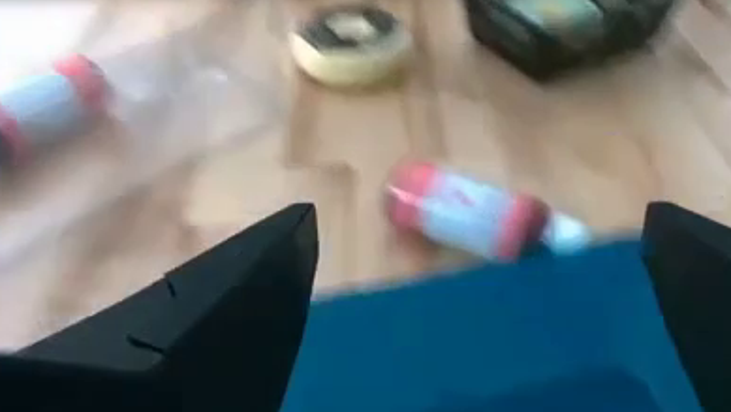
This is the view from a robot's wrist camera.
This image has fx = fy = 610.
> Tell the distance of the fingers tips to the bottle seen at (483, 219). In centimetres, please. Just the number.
17.5
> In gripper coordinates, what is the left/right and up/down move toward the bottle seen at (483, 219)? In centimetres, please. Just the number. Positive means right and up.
(1.5, -8.4)
